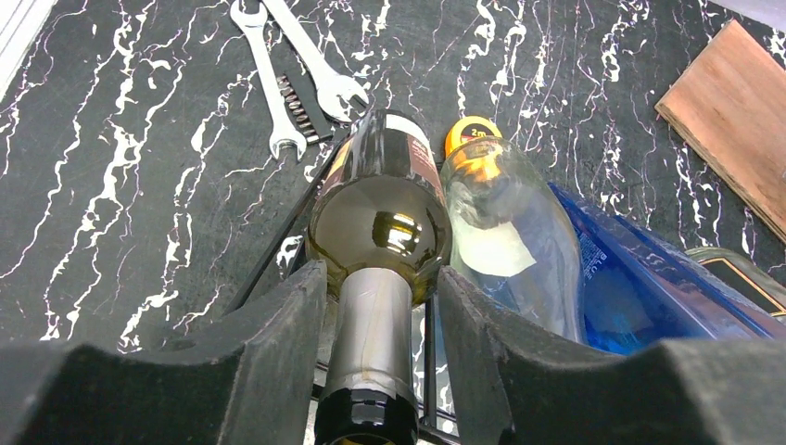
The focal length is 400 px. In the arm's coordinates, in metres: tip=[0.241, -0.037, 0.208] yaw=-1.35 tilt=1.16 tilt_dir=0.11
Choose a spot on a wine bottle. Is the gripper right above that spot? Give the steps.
Wine bottle: pixel (377, 236)
Where the gripper would land: (375, 276)
Error right in the picture: about 0.002 m
Error up in the picture: about 0.017 m
Picture right, in the arm's axes = (cos(yaw), sin(yaw)) = (cos(-1.35), sin(-1.35)) = (0.219, -0.976)
Picture up, in the arm's axes = (-sin(yaw), cos(yaw)) = (0.976, 0.219)
Move = error right * picture right + error up * picture up = 0.002 * (0.219, -0.976) + 0.017 * (0.976, 0.219) = (0.017, 0.002) m
Target = tip + move = (0.241, -0.037) + (0.017, 0.002) = (0.258, -0.035) m
Length of the move = sqrt(0.017^2 + 0.002^2) = 0.017 m
Lined up (within 0.02 m)? 0.017 < 0.02, so yes
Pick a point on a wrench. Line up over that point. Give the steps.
Wrench: pixel (287, 138)
Where the gripper would land: (375, 276)
Error right in the picture: about -0.040 m
Error up in the picture: about 0.150 m
Picture right, in the arm's axes = (cos(yaw), sin(yaw)) = (cos(-1.35), sin(-1.35)) = (0.219, -0.976)
Picture up, in the arm's axes = (-sin(yaw), cos(yaw)) = (0.976, 0.219)
Move = error right * picture right + error up * picture up = -0.040 * (0.219, -0.976) + 0.150 * (0.976, 0.219) = (0.138, 0.072) m
Target = tip + move = (0.241, -0.037) + (0.138, 0.072) = (0.379, 0.035) m
Length of the move = sqrt(0.138^2 + 0.072^2) = 0.156 m
Lined up before the move (within 0.02 m)? 0.156 >= 0.02, so no
